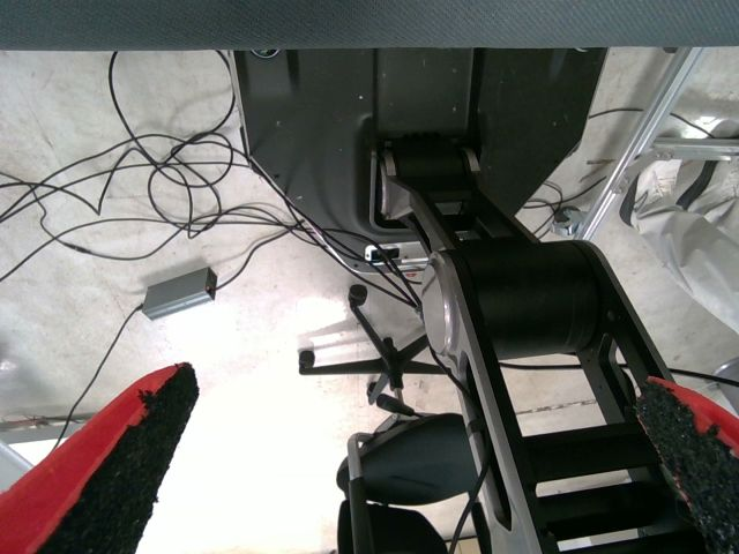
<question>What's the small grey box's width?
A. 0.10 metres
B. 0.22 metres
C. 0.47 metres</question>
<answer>A. 0.10 metres</answer>
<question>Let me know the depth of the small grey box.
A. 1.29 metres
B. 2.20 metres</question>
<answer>A. 1.29 metres</answer>
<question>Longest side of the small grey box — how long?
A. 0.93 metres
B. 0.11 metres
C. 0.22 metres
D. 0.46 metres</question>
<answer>C. 0.22 metres</answer>
